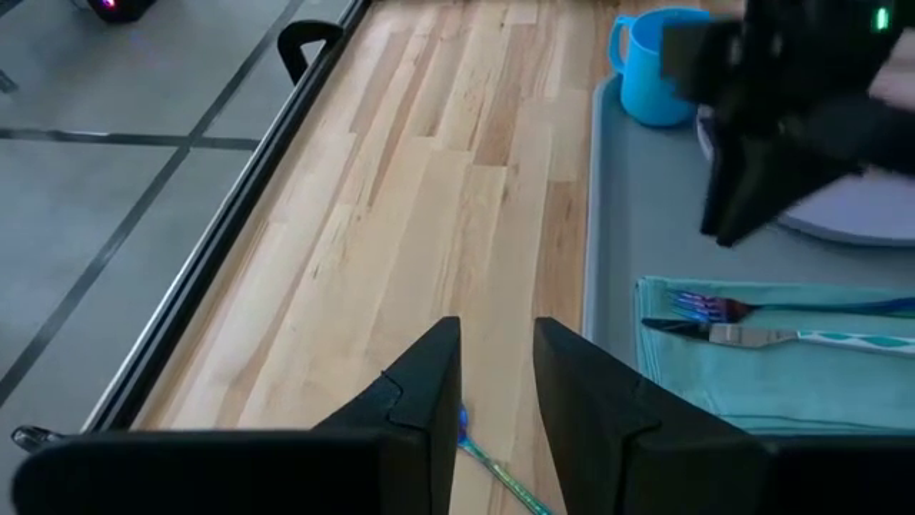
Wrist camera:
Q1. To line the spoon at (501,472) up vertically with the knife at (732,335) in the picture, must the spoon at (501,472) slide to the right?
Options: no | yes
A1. yes

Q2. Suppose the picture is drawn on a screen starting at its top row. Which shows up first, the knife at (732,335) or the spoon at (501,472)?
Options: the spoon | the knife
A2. the knife

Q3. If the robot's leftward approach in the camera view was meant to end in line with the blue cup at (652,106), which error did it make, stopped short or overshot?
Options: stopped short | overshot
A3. overshot

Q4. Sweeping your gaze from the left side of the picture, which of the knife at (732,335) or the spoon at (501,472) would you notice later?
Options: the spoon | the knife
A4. the knife

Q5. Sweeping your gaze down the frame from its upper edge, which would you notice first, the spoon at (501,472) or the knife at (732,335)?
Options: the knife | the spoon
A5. the knife

